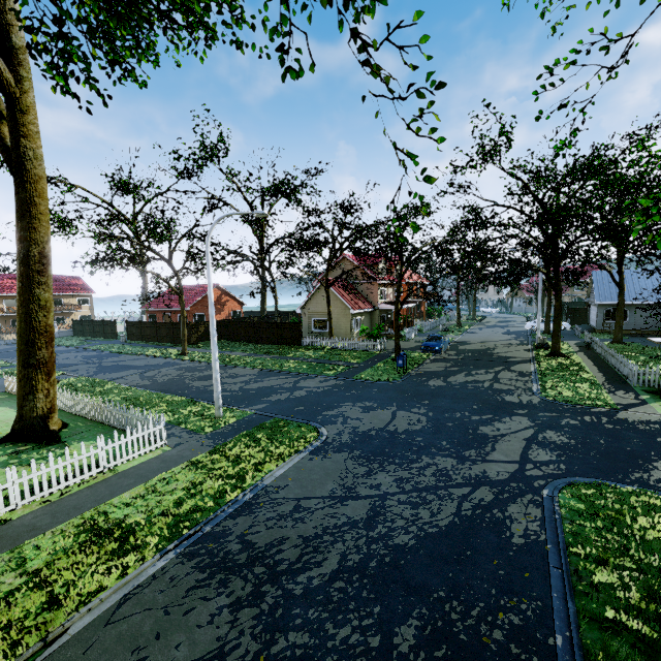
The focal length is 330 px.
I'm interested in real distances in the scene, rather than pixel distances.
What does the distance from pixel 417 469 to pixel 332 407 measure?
611 centimetres

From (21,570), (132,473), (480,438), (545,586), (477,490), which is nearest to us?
(545,586)

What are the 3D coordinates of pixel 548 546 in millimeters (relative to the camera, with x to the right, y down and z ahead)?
(4430, 4388, 6703)

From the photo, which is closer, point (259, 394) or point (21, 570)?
point (21, 570)

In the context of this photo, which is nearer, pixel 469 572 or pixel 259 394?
pixel 469 572

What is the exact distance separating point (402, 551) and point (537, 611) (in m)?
2.33

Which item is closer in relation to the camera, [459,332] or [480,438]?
[480,438]

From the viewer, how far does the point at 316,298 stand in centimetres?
3516

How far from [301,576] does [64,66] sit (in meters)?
12.0

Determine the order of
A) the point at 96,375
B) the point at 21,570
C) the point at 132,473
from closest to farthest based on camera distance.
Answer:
the point at 21,570
the point at 132,473
the point at 96,375

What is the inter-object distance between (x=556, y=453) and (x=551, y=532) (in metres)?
4.11

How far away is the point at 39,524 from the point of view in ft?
25.2

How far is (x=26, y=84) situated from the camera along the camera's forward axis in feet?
36.5

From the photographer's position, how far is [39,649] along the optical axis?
198 inches

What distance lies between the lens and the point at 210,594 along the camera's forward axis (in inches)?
230

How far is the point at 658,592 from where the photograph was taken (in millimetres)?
5438

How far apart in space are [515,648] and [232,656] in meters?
4.14

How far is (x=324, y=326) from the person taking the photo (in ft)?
129

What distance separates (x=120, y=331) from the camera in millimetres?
54438

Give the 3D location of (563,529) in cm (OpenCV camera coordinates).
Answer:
(506, 432, 718)

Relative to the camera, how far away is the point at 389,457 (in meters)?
10.5

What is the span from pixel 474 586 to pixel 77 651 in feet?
21.1

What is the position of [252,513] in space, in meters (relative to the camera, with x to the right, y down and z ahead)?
(-1.88, 4.43, 7.99)
